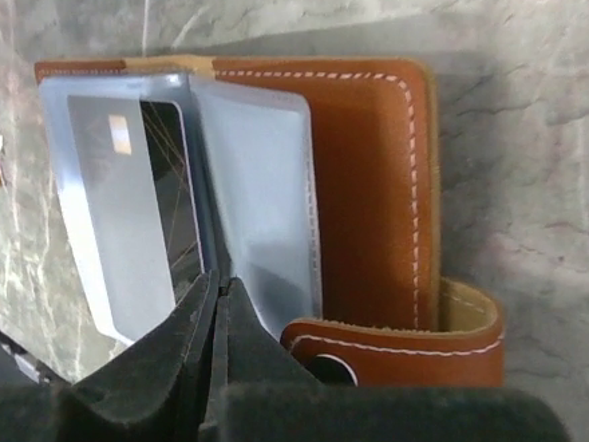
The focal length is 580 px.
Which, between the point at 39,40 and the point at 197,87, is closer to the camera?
the point at 197,87

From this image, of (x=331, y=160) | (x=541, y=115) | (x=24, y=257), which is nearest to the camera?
(x=541, y=115)

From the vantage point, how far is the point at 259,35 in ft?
0.443

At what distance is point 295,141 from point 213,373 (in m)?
0.054

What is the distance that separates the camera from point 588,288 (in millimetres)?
108

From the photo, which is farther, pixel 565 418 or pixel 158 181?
pixel 158 181

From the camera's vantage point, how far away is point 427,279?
4.58 inches

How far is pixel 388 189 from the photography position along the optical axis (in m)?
0.118

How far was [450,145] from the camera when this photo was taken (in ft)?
0.377

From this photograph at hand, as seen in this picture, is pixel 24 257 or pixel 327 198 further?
pixel 24 257

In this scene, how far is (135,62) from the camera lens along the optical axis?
161 millimetres

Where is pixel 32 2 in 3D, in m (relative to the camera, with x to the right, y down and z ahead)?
(-0.091, -0.076, 0.192)

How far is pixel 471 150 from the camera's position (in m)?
0.113

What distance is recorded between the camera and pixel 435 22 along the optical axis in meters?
0.108

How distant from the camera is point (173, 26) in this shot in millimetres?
153

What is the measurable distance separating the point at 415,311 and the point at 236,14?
0.079 m

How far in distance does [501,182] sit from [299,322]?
0.047 metres

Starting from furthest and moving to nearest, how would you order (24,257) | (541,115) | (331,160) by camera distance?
1. (24,257)
2. (331,160)
3. (541,115)

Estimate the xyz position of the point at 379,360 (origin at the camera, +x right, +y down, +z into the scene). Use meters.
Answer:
(0.016, 0.026, 0.111)

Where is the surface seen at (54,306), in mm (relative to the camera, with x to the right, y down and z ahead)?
(-116, 41, 271)

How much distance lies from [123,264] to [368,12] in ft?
0.366

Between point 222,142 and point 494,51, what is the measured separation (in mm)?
64

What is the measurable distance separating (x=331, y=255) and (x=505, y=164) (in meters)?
0.042
